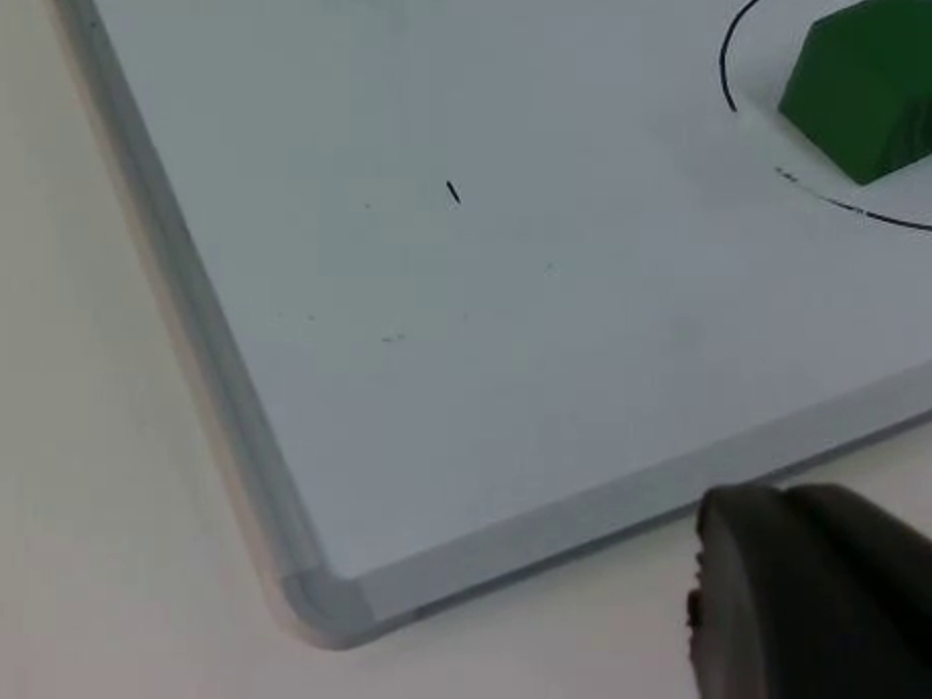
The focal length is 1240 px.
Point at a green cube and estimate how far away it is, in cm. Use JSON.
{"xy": [863, 90], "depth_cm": 48.0}
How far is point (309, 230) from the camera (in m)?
0.497
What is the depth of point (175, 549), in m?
0.412
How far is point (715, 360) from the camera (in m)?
0.449
